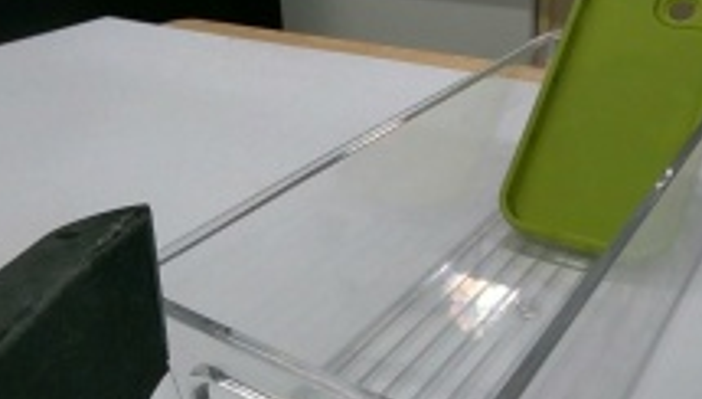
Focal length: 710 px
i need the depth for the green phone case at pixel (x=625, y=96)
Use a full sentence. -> The distance from the camera to the green phone case at pixel (x=625, y=96) is 30.3 centimetres.
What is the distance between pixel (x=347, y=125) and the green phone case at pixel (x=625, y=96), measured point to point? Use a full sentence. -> The vector from pixel (x=347, y=125) to the green phone case at pixel (x=625, y=96) has a length of 19.1 centimetres.
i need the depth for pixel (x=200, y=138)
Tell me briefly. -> Pixel (x=200, y=138) has a depth from the camera of 45.1 centimetres.
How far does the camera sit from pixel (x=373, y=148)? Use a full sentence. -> The estimated depth of pixel (x=373, y=148) from the camera is 24.3 centimetres.
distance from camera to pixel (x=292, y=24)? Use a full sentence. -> Seen from the camera, pixel (x=292, y=24) lies at a depth of 199.9 centimetres.
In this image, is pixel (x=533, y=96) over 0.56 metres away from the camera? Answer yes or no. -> no
